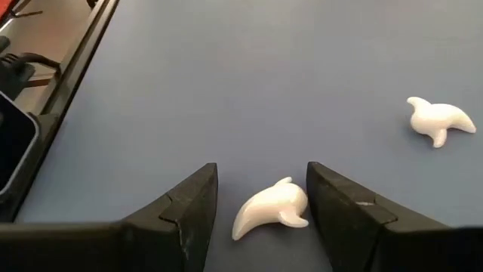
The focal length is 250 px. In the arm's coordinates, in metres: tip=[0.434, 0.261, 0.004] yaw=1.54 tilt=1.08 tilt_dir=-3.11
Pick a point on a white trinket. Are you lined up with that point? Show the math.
White trinket: at (436, 117)
Going straight down, the gripper lands at: (265, 184)
Error right in the image ≈ 0.084 m
Error up in the image ≈ 0.028 m
Image right, in the arm's axes = (cos(yaw), sin(yaw)) = (cos(1.54), sin(1.54)) = (0.031, 1.000)
Image up, in the arm's axes = (-sin(yaw), cos(yaw)) = (-1.000, 0.031)
Move = error right * image right + error up * image up = 0.084 * (0.031, 1.000) + 0.028 * (-1.000, 0.031) = (-0.025, 0.085) m
New position = tip + move = (0.434, 0.261) + (-0.025, 0.085) = (0.409, 0.346) m
Distance to move = sqrt((-0.025)^2 + 0.085^2) = 0.089 m
Lined up (within 0.02 m)? 0.089 >= 0.02, so no
